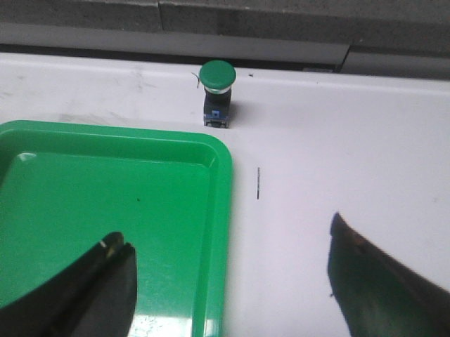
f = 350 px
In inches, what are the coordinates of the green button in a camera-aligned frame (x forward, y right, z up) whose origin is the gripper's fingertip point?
9.3, -0.3, 4.7

